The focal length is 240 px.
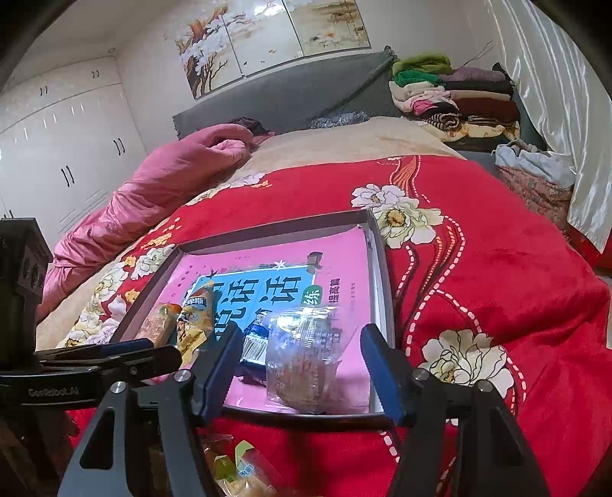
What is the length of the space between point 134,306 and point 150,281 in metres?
0.047

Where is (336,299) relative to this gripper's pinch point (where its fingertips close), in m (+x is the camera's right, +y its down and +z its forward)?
(0.028, -0.007, 0.080)

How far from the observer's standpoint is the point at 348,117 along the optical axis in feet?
4.506

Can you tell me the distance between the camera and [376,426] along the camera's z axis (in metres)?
0.109

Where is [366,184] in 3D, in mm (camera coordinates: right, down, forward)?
(115, -153, 402)

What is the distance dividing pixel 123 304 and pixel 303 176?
0.457 m

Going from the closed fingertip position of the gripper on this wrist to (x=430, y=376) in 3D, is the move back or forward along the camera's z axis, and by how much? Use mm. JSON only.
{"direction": "back", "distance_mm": 60}

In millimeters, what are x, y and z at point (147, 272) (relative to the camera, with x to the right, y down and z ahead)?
(-261, 8, 331)

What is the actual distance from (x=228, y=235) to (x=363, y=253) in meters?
0.193

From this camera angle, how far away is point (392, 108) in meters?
1.438

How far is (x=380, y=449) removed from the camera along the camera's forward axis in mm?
98

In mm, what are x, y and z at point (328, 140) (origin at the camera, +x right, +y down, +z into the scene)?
(113, -577, 946)

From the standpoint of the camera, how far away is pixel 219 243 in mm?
332

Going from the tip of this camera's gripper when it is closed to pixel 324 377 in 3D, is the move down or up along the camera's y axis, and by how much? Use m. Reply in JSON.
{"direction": "down", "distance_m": 0.019}

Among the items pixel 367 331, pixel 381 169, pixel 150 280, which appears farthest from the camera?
pixel 381 169

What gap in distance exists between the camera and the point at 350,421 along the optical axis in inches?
4.22

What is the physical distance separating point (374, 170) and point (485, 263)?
353mm

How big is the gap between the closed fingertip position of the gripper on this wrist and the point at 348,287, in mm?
97

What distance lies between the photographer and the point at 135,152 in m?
2.014

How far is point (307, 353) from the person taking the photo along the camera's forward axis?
0.109 m

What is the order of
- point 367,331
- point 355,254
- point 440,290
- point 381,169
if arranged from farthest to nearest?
point 381,169
point 355,254
point 440,290
point 367,331

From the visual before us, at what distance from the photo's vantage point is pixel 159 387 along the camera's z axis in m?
0.064

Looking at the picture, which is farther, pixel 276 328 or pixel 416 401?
pixel 276 328

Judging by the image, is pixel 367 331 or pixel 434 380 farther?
pixel 367 331

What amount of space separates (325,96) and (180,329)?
1.976 m

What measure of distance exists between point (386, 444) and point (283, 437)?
2.48 inches
